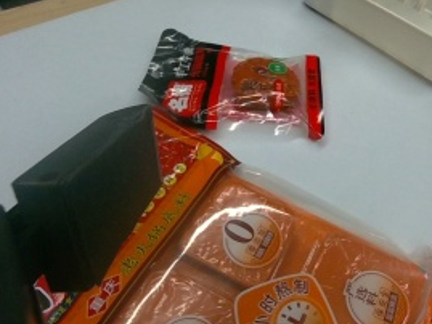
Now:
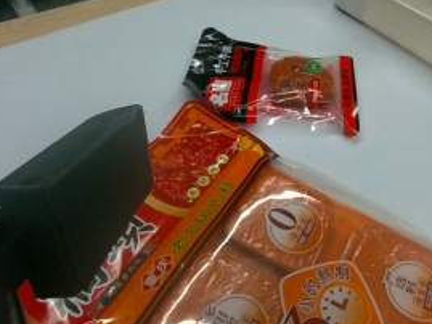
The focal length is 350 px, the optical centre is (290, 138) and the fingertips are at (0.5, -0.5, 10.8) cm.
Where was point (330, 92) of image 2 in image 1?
[294, 94]
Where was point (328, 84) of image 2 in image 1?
[292, 85]
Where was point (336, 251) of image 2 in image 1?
[297, 263]
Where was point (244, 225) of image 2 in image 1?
[199, 239]
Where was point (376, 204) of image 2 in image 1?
[341, 210]
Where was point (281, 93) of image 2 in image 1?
[244, 97]
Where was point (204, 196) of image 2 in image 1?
[158, 209]
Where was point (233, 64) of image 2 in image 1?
[194, 67]
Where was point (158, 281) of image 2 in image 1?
[104, 305]
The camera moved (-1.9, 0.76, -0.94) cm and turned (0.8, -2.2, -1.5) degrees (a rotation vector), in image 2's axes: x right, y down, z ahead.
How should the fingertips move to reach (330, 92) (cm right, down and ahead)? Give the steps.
Match in image 1: (294, 94)
Lens distortion: small
With the camera's turn undone = (294, 94) rotated by (-0.8, 2.2, 1.5) degrees = (309, 99)
Parallax in x = 309 − 330 = -21 px
Pixels from centre = 309 − 290 = 19 px
Depth = (focal length × move right − pixels from centre × move ahead) ÷ parallax = (350 × (-1.9) − 19 × (-0.94)) ÷ (-21) = (-665 − (-17.86)) ÷ (-21) = -647.14 ÷ (-21) = 30.8 cm
Right of the camera = (x − centre x) × depth ÷ focal length = (330 − 290) × 30.8 ÷ 350 = 3.5 cm
Down from the camera = (y − centre y) × depth ÷ focal length = (92 − 138) × 30.8 ÷ 350 = -4.0 cm
From the fingertips = (right, down, depth) − fingertips = (3.5, -4.0, 30.8) − (0.5, -0.5, 10.8) = (3.0, -3.5, 20.0) cm
Would the fingertips close on that exact spot? no
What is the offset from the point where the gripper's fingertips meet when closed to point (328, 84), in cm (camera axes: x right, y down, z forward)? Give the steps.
Match in image 1: (292, 85)
Lens distortion: small
With the camera's turn undone = (292, 85) rotated by (-0.8, 2.2, 1.5) degrees = (307, 90)
Parallax in x = 307 − 328 = -21 px
Pixels from centre = 307 − 290 = 17 px
Depth = (focal length × move right − pixels from centre × move ahead) ÷ parallax = (350 × (-1.9) − 17 × (-0.94)) ÷ (-21) = (-665 − (-15.98)) ÷ (-21) = -649.02 ÷ (-21) = 30.9 cm
Right of the camera = (x − centre x) × depth ÷ focal length = (328 − 290) × 30.9 ÷ 350 = 3.4 cm
Down from the camera = (y − centre y) × depth ÷ focal length = (84 − 138) × 30.9 ÷ 350 = -4.8 cm
From the fingertips = (right, down, depth) − fingertips = (3.4, -4.8, 30.9) − (0.5, -0.5, 10.8) = (2.9, -4.3, 20.1) cm
Would the fingertips close on that exact spot? no
